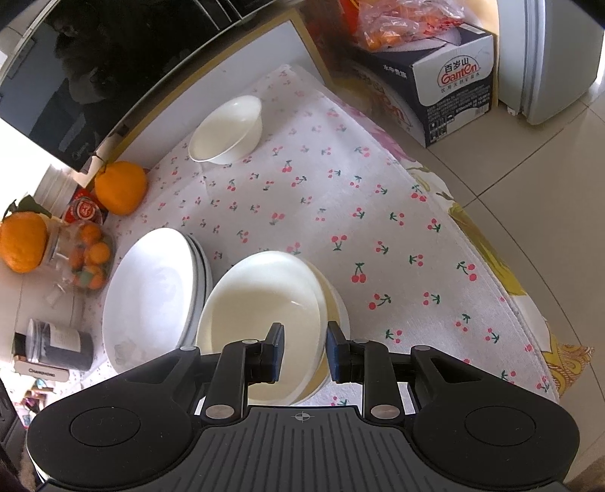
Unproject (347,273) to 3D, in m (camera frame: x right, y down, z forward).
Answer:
(0.037, 0.010, 0.232)

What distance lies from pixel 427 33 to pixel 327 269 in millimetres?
521

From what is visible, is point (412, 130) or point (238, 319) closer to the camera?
point (238, 319)

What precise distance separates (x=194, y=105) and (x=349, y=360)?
495 mm

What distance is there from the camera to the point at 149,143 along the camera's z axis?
1.421ft

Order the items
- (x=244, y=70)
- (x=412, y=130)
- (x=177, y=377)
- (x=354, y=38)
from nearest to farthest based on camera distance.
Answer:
(x=177, y=377), (x=244, y=70), (x=354, y=38), (x=412, y=130)

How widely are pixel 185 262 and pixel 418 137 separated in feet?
1.911

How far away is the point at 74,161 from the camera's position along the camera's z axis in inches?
13.20

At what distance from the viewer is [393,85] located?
0.492 meters

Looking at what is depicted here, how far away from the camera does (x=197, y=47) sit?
307 mm

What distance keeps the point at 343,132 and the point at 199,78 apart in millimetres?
297

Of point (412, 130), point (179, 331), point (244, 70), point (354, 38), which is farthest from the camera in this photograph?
point (412, 130)

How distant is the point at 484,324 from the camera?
171mm

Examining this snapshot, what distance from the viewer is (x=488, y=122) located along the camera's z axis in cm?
53.7

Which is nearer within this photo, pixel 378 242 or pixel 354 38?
pixel 378 242

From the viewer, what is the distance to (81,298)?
1.352ft

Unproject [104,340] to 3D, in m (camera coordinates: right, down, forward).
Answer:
(-0.242, 0.097, 0.271)

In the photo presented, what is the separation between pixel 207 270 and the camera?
10.30 inches

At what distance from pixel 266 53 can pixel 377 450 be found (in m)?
0.536

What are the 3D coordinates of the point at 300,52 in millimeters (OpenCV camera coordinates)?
(-6, -381, 414)

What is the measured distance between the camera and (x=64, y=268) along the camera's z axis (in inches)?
13.43

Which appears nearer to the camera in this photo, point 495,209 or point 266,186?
point 266,186

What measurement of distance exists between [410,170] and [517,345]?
0.176 meters
